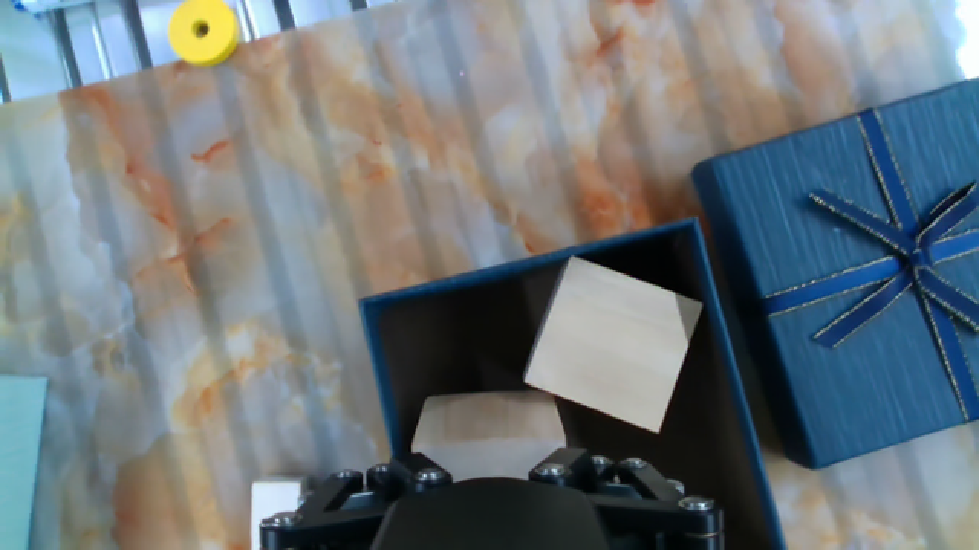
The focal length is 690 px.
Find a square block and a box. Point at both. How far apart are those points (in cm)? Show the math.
Square block: pixel (617, 330), depth ≈ 29.5 cm
Box: pixel (865, 394), depth ≈ 31.7 cm
Offset in the image plane ≈ 12.1 cm
Depth offset = 31.7 − 29.5 = 2.2 cm
Distance = √(offset in the image plane² + depth offset²) = √(12.1² + 2.2²) = 12.3 cm
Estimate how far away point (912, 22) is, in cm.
35.7
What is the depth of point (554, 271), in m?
0.352
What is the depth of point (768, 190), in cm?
32.3
